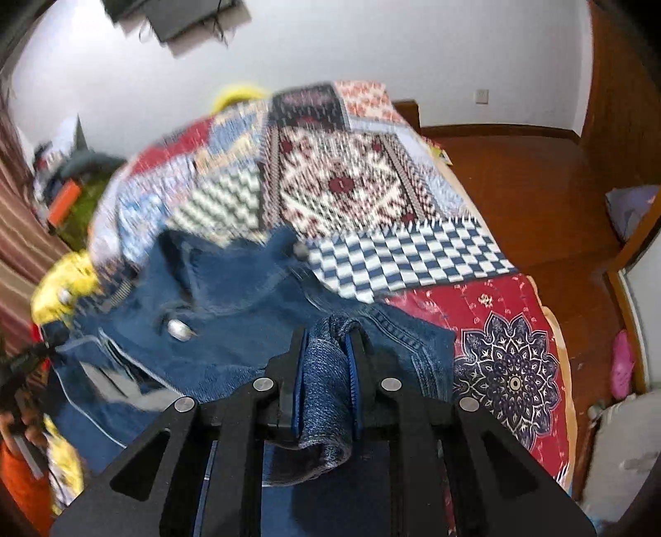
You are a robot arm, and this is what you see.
1. please estimate depth for the bedspread near 343,182
Give it in centimetres. Tell me briefly.
33.8cm from the camera.
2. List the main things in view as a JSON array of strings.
["black gripper", "blue denim clothing", "patchwork-patterned bedspread", "bed", "reddish-brown floor", "pale wall", "wall outlet or switch plate", "striped brown curtain", "yellow fabric item", "pink object on the floor"]
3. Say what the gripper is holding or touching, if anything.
Blue denim fabric
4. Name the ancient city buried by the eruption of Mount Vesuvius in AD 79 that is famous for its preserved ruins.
Pompeii
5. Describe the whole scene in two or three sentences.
A black two-jawed gripper is working with blue denim clothing on a bed covered by a colourful patchwork-patterned spread. The room has pale walls and a reddish-brown floor, with assorted items piled along the left side. Part of another dark gripper or tool is visible at the left edge.
